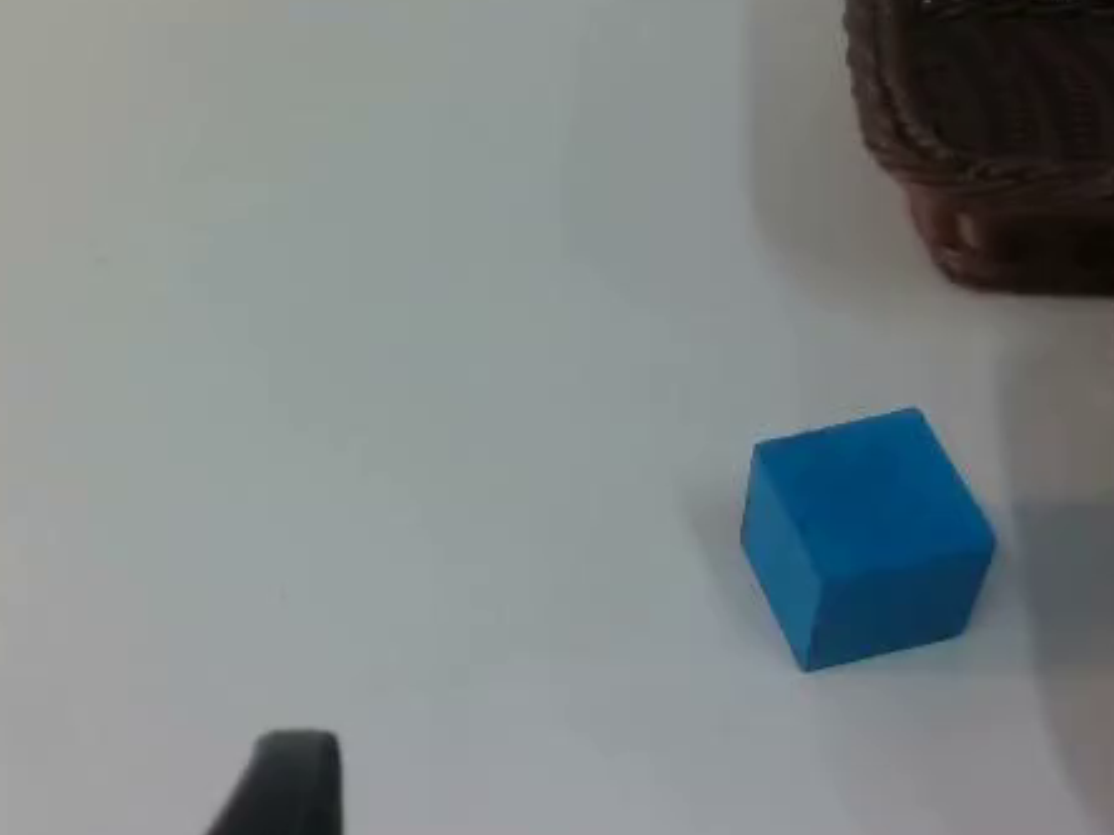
Q1. How wide must the gripper open to fit around the blue cube at (866, 540)? Answer in inches. Tell me briefly.
A1. Edge to edge, the blue cube at (866, 540) spans 2.6 in.

Q2. Estimate how far from the lens the blue cube at (866, 540) is. Answer in inches. Tell me briefly.
A2. Relative to the camera, the blue cube at (866, 540) sits at a depth of 16.3 in.

